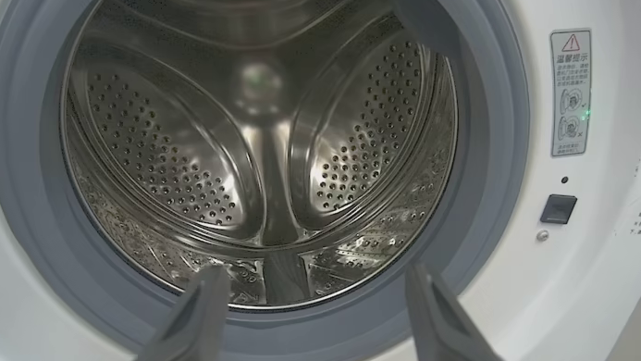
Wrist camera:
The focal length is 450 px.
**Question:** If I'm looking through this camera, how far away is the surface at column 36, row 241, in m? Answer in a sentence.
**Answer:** The surface at column 36, row 241 is at a depth of 0.297 m.

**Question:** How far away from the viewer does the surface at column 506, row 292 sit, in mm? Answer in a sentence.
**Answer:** Looking through the camera, the surface at column 506, row 292 is about 369 mm away.

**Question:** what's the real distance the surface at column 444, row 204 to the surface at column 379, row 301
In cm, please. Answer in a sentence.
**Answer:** The distance separating the surface at column 444, row 204 and the surface at column 379, row 301 is roughly 10.1 cm.

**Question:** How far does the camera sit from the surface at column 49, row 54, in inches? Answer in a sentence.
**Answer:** The surface at column 49, row 54 lies at roughly 10.2 in from the camera.

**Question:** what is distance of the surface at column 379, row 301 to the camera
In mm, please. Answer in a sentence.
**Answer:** The estimated depth of the surface at column 379, row 301 from the camera is 388 mm.

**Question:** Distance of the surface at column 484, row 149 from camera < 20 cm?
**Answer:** No

